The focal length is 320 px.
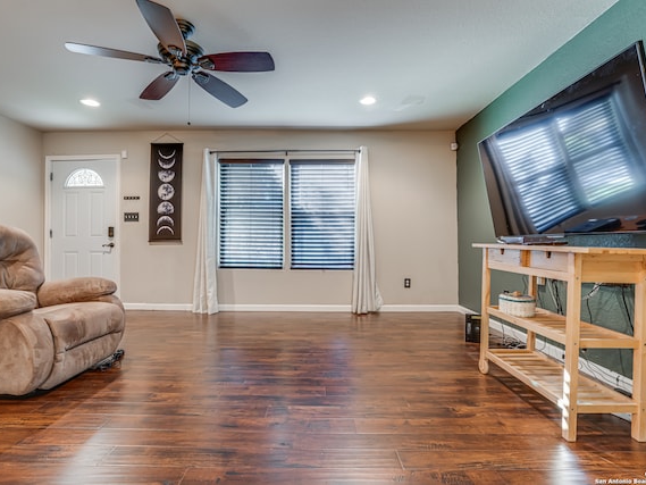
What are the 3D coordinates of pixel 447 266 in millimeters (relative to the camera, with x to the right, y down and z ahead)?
(1693, 324, 4294)

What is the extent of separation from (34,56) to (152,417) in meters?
2.96

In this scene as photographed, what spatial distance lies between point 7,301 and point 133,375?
86cm

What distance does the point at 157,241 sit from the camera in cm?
441

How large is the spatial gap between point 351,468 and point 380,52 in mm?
2731

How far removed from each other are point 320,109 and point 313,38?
1.27 meters

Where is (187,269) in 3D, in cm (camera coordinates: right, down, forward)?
(-184, 37, 440)

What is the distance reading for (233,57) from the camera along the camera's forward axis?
2179 millimetres

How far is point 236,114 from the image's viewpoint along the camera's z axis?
3780 millimetres

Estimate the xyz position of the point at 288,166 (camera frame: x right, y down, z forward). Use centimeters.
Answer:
(-46, -103, 436)

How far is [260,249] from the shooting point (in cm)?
439

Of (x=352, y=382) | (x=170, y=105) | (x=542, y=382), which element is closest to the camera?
(x=542, y=382)

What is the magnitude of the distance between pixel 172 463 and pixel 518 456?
147 centimetres

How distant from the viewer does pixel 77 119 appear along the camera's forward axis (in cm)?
401

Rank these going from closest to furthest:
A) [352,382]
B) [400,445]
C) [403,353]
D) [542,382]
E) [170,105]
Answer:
[400,445] < [542,382] < [352,382] < [403,353] < [170,105]

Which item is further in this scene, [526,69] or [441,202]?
[441,202]

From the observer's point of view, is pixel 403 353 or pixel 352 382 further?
pixel 403 353

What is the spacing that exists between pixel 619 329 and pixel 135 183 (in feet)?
17.1

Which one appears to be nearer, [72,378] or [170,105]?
[72,378]

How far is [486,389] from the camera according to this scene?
200 centimetres

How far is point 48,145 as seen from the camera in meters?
4.51

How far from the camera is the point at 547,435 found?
1.51 m

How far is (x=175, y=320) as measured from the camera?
3.81 m
